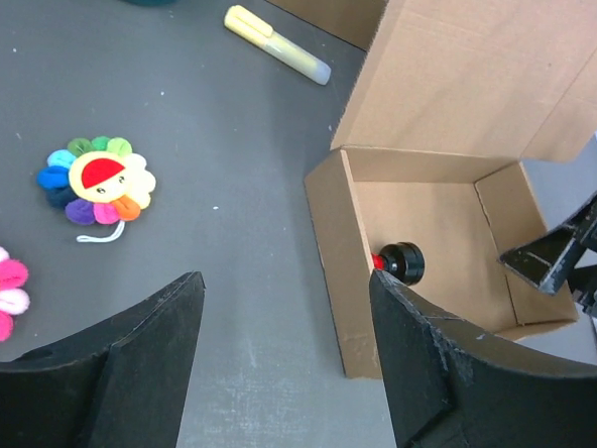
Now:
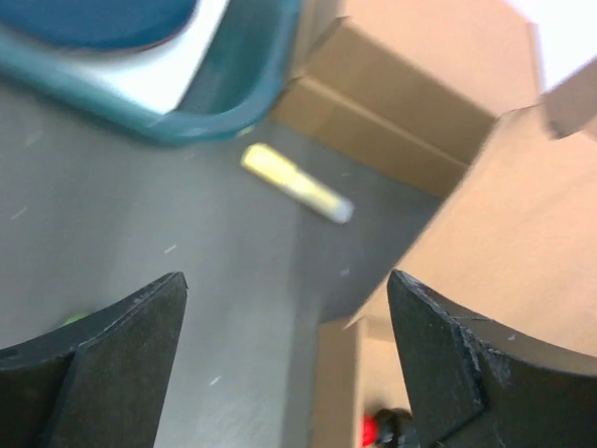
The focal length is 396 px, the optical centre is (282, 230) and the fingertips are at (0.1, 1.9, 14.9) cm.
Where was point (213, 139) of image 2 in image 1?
out of view
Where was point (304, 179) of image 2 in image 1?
[281, 40]
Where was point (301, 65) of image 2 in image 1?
out of view
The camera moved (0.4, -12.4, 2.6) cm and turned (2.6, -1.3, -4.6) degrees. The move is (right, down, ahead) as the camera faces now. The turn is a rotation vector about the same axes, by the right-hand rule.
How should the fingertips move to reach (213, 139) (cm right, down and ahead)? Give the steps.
Same point in image 1: out of view, so can't triangulate
Depth ≈ 26.9 cm
Right of the camera = (x − centre x) × depth / focal length = (213 − 282) × 26.9 / 396 = -4.7 cm
Down from the camera = (y − centre y) × depth / focal length = (139 − 230) × 26.9 / 396 = -6.2 cm
From the fingertips = (right, down, depth) − fingertips = (-4.7, -6.2, 26.9) − (0.1, 1.9, 14.9) = (-4.8, -8.1, 12.0) cm
Would the fingertips close on that exact spot? no
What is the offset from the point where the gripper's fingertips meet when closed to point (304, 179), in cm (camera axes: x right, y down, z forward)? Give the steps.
Same point in image 1: (281, 40)
Lens distortion: small
With the camera's turn undone = (281, 40) rotated by (-2.6, 1.3, 4.6) degrees = (304, 62)
Parallax in y = 62 − 179 = -117 px
Pixels from centre = 62 − 230 = -168 px
Depth = (focal length × move down − pixels from centre × move ahead) / parallax = (396 × (-12.4) − (-168) × 2.6) / (-117) = (-4910.4 − (-436.8)) / (-117) = -4473.6 / (-117) = 38.2 cm
Right of the camera = (x − centre x) × depth / focal length = (304 − 282) × 38.2 / 396 = 2.1 cm
Down from the camera = (y − centre y) × depth / focal length = (179 − 230) × 38.2 / 396 = -4.9 cm
From the fingertips = (right, down, depth) − fingertips = (2.1, -4.9, 38.2) − (0.1, 1.9, 14.9) = (2.0, -6.8, 23.3) cm
Would the fingertips close on that exact spot? no
